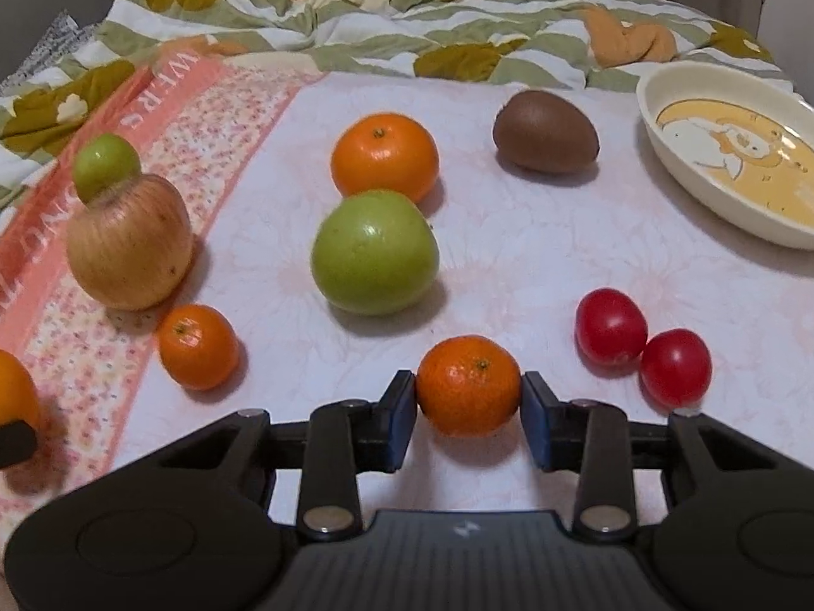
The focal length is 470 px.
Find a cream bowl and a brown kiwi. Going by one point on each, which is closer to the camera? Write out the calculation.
Cream bowl: at (675, 82), depth ≈ 32.6 cm
Brown kiwi: at (545, 133), depth ≈ 26.0 cm
Depths: 26.0 < 32.6
Answer: brown kiwi
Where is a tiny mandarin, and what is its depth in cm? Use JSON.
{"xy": [197, 342], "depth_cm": 17.3}
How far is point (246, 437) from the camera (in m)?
0.08
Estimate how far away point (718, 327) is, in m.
0.21
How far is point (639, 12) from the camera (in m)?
0.97
